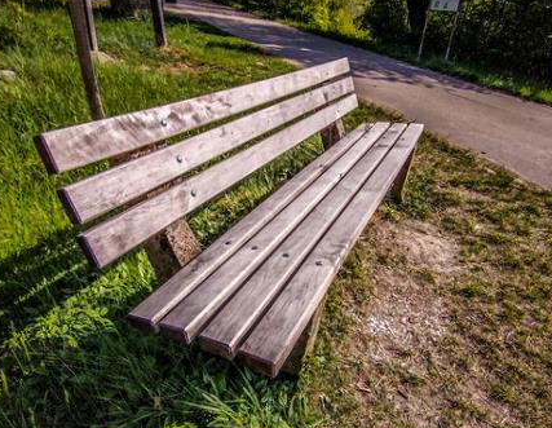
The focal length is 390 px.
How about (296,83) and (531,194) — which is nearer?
(296,83)

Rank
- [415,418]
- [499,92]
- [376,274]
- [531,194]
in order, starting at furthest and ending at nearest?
[499,92]
[531,194]
[376,274]
[415,418]

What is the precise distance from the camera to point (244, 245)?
4.46 feet

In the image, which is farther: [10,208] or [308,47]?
[308,47]

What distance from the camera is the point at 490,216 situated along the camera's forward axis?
102 inches

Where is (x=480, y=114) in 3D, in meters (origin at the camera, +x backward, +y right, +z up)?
(-4.33, 2.22, 1.08)

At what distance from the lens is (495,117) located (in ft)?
13.9

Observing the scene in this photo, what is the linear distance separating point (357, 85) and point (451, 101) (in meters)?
1.15

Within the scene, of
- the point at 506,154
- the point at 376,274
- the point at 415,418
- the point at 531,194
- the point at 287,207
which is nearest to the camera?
the point at 415,418

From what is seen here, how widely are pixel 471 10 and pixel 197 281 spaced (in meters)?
2.91

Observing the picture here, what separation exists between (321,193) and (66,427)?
1.27m

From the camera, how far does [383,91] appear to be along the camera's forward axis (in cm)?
498

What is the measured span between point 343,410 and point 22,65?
10.3 feet

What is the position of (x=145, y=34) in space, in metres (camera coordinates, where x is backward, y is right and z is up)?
(-5.43, -1.80, 2.47)

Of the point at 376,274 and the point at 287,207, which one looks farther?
the point at 376,274

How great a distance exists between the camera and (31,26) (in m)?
3.47

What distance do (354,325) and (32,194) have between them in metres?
1.73

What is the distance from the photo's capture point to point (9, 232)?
179cm

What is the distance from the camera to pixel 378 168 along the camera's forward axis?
2.09 meters

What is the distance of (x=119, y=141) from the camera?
1.08m

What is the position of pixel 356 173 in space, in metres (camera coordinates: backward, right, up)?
(-2.00, 0.41, 0.20)

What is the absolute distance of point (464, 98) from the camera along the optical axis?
15.4 feet

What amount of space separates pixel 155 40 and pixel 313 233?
500cm
